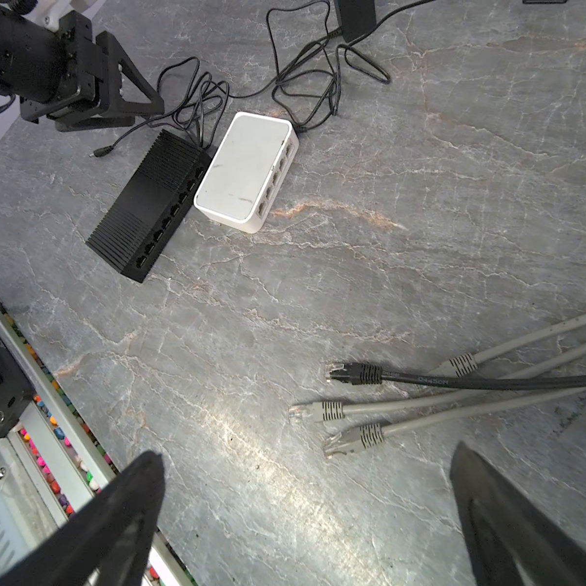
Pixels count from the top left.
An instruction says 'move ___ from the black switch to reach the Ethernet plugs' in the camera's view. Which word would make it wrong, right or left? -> left
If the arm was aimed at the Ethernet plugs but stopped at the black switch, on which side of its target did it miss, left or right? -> left
